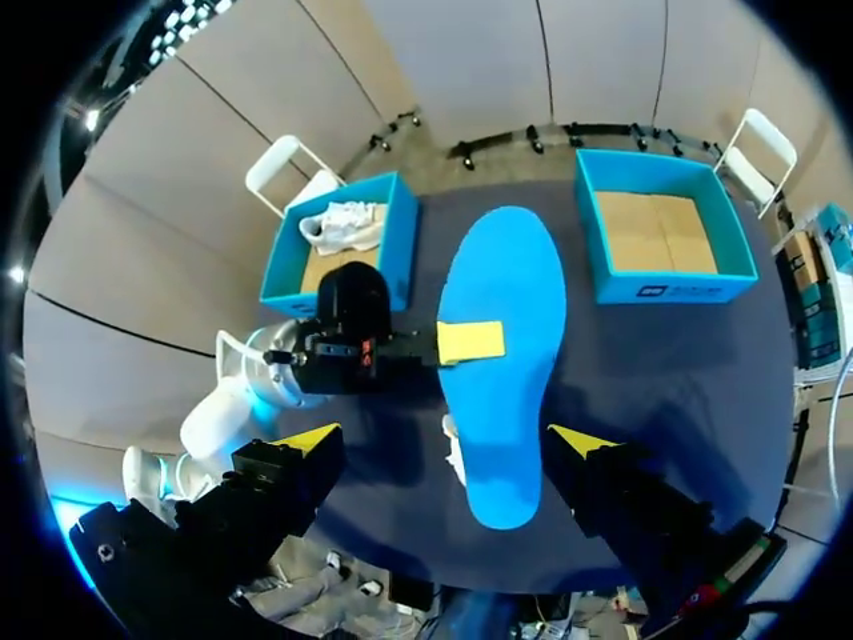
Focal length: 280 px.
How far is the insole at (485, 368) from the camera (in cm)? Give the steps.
Physical size ≈ 7.2 cm
Endpoints: (441, 368), (551, 368)
Size in pixels = 551 - 441 = 110 px
Distance from the camera = focal length · physical size / size in pixels = 280 · 7.2 / 110 = 18.3 cm
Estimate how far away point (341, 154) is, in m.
1.848
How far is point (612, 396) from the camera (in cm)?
45.9
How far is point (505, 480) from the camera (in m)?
0.184
